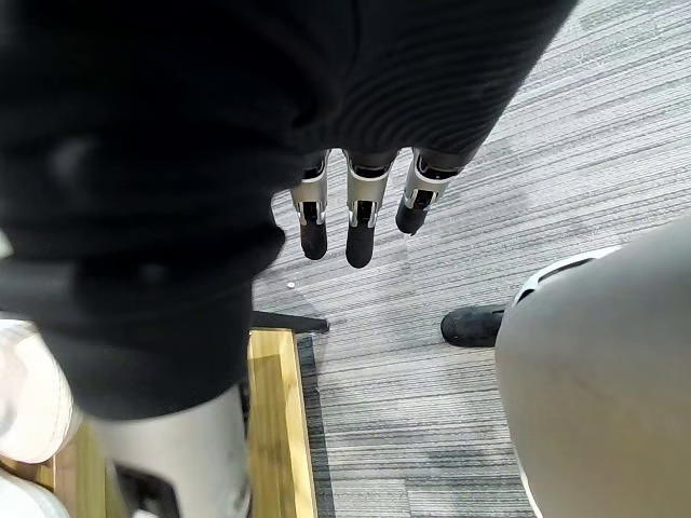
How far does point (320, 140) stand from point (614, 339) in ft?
0.393

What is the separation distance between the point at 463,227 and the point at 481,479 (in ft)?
1.319

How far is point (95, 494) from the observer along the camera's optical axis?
9.01 inches

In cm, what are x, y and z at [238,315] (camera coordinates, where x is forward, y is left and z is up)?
(6.1, 1.8, -0.8)

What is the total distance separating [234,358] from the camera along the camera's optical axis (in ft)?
0.208

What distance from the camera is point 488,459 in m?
0.500

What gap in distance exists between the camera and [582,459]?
0.380ft

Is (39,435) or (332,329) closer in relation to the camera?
(39,435)

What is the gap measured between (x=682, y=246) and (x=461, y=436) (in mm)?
505

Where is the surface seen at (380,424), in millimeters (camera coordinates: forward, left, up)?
(576, -83, -270)

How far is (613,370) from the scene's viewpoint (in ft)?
0.356

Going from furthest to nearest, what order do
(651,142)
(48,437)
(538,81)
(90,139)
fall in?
(538,81)
(651,142)
(48,437)
(90,139)

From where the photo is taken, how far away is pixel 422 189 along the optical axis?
0.449 ft

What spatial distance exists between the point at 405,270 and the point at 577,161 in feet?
1.024

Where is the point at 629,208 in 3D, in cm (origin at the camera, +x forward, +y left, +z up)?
(46.4, -42.7, 9.1)

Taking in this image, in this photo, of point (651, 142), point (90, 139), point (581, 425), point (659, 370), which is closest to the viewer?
point (90, 139)

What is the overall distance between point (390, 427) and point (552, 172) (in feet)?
1.639

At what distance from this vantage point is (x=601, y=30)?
50.9cm

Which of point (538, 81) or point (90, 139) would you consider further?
point (538, 81)

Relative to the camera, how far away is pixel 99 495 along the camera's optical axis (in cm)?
23.1

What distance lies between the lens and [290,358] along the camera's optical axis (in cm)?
55.8

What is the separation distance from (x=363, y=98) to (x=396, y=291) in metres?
0.548

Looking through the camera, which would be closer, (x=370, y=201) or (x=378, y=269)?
(x=370, y=201)
